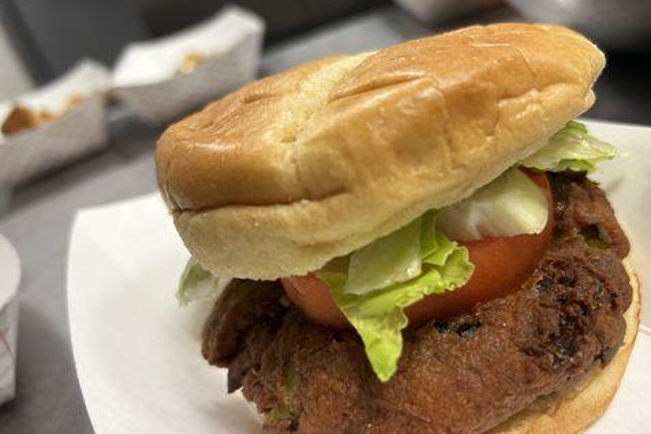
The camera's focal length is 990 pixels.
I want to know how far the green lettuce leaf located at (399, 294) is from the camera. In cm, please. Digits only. 24.2
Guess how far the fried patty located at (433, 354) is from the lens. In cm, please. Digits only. 24.9
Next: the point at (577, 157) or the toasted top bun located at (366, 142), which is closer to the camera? toasted top bun located at (366, 142)
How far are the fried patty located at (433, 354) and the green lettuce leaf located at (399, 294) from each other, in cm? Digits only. 1.9
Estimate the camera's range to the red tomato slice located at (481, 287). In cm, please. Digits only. 25.5
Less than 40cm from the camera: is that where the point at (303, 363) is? Yes
